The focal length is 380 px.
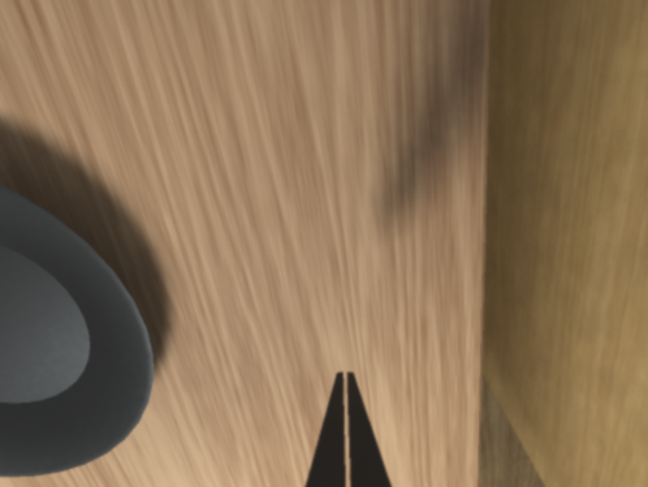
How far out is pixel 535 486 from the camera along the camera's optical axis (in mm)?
1320

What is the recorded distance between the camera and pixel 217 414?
0.671ft

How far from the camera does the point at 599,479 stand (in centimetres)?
54.5

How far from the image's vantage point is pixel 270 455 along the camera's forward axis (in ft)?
0.706

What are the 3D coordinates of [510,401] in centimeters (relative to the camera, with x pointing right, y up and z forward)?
(46.0, -38.8, 87.4)

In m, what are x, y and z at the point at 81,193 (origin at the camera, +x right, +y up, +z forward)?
(-0.098, 0.020, 0.163)

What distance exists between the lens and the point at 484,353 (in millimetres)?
1028

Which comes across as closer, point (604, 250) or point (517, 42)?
point (604, 250)

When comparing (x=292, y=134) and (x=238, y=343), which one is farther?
(x=238, y=343)

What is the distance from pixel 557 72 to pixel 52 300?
661 mm

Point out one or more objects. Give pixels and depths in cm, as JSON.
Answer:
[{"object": "plate", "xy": [26, 337], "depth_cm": 18.4}]

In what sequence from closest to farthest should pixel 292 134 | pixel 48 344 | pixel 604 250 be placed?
1. pixel 292 134
2. pixel 48 344
3. pixel 604 250

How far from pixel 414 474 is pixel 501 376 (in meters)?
0.828

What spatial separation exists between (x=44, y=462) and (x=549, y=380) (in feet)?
2.474

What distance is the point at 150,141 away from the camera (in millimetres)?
155

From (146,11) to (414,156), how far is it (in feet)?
0.358

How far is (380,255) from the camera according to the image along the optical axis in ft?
0.557

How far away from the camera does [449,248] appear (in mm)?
168
